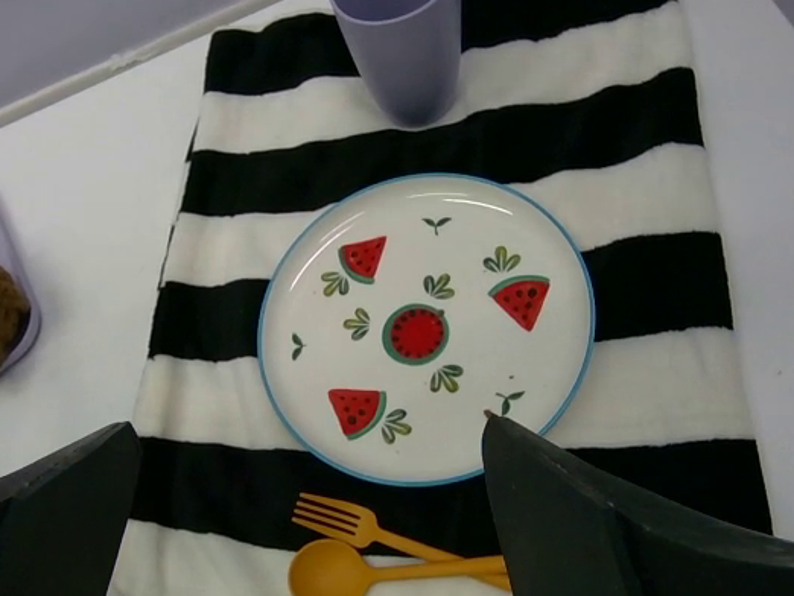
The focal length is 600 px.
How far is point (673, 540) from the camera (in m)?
0.072
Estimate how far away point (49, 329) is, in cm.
48.1
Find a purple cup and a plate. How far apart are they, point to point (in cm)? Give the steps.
Purple cup: at (399, 50), depth ≈ 36.0 cm
Plate: at (479, 355), depth ≈ 35.8 cm
Offset across the image ≈ 18.9 cm
Depth offset = 36.0 - 35.8 = 0.2 cm
Straight-line distance = sqrt(offset across the image^2 + depth offset^2) = sqrt(18.9^2 + 0.2^2) = 18.9 cm
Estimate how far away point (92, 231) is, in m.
0.505
